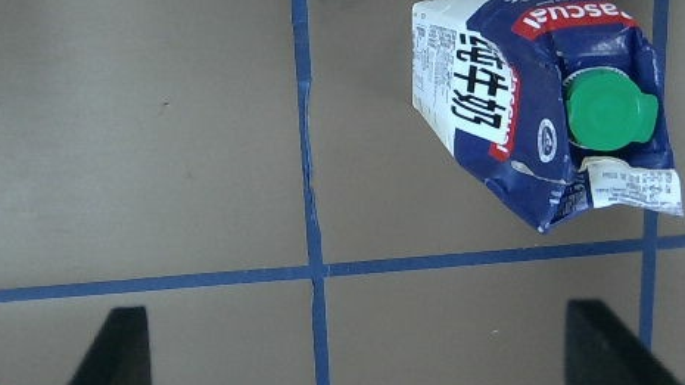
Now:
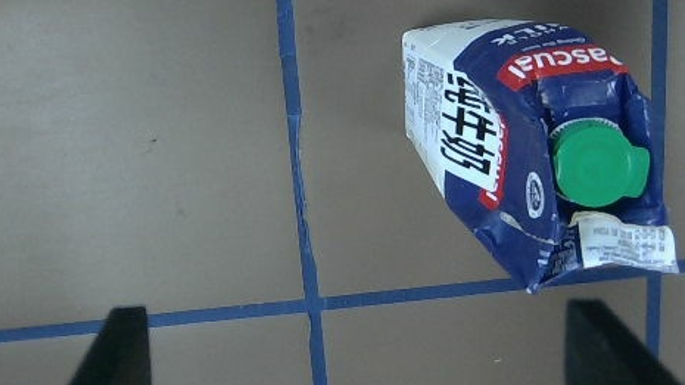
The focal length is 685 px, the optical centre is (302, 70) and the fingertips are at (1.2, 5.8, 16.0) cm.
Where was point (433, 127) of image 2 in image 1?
[444, 88]
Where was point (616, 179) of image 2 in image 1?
[626, 123]
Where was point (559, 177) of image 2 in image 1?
[572, 121]
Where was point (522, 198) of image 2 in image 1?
[534, 145]
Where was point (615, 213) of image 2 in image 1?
[623, 157]
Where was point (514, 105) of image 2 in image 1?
[529, 53]
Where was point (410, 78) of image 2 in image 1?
[419, 46]
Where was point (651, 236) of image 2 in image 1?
[658, 179]
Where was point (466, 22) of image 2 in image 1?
out of view
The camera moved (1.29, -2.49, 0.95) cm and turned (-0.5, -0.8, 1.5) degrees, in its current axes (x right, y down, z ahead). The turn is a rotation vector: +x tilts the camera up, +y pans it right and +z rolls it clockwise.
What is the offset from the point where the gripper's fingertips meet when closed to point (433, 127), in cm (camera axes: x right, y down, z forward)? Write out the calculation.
Match in image 1: (444, 88)
Lens distortion: small
Corrected for the turn = (444, 88) rotated by (0.5, 0.8, -1.5) degrees = (454, 78)
Shift in y = 78 − 127 = -49 px
Pixels from centre = 78 − 70 = 8 px
Depth = (focal length × move down − pixels from centre × move ahead) ÷ shift = (685 × (-2.49) − 8 × 0.95) ÷ (-49) = (-1705.65 − 7.6) ÷ (-49) = -1713.25 ÷ (-49) = 35.0 cm
Right of the camera = (x − centre x) × depth ÷ focal length = (433 − 302) × 35.0 ÷ 685 = 6.7 cm
Down from the camera = (y − centre y) × depth ÷ focal length = (127 − 70) × 35.0 ÷ 685 = 2.9 cm
Offset = (right, down, depth) − fingertips = (6.7, 2.9, 35.0) − (1.2, 5.8, 16.0) = (5.5, -2.9, 19.0) cm
Would the fingertips close on that exact spot? no
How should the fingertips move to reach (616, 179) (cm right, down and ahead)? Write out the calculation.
Match in image 1: (626, 123)
Lens distortion: small
Corrected for the turn = (626, 123) rotated by (0.5, 0.8, -1.5) degrees = (639, 109)
Shift in y = 109 − 179 = -70 px
Pixels from centre = 109 − 70 = 39 px
Depth = (focal length × move down − pixels from centre × move ahead) ÷ shift = (685 × (-2.49) − 39 × 0.95) ÷ (-70) = (-1705.65 − 37.05) ÷ (-70) = -1742.7 ÷ (-70) = 24.9 cm
Right of the camera = (x − centre x) × depth ÷ focal length = (616 − 302) × 24.9 ÷ 685 = 11.4 cm
Down from the camera = (y − centre y) × depth ÷ focal length = (179 − 70) × 24.9 ÷ 685 = 4.0 cm
Offset = (right, down, depth) − fingertips = (11.4, 4.0, 24.9) − (1.2, 5.8, 16.0) = (10.2, -1.8, 8.9) cm
Would the fingertips close on that exact spot? no
